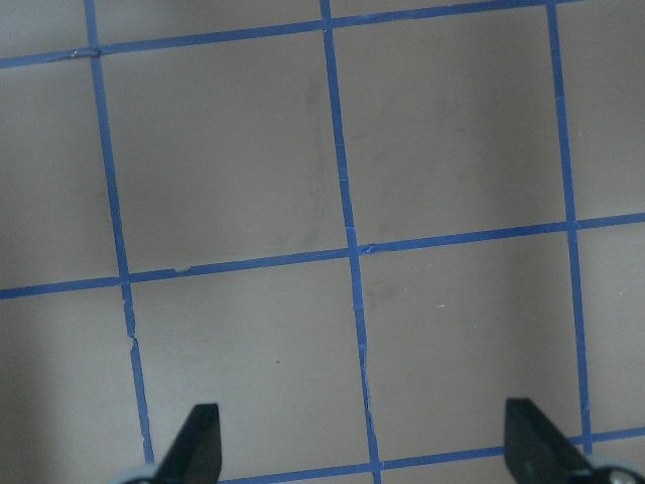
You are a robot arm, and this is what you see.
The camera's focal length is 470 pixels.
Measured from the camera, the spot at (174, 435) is 51 centimetres away.
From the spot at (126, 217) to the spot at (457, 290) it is 36 centimetres.
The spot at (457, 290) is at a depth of 50 centimetres.
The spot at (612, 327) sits 51 centimetres from the camera.
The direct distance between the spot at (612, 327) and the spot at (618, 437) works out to 13 centimetres.
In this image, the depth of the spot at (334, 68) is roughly 49 centimetres.
